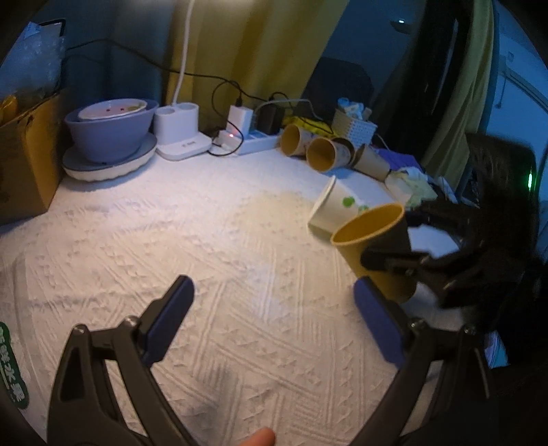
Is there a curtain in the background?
Yes, a yellowish curtain hangs in the background.
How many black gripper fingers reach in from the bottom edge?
Two
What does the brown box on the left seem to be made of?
It seems to be made of cardboard.
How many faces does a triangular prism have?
Five faces
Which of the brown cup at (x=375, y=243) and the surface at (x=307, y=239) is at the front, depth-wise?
the brown cup at (x=375, y=243)
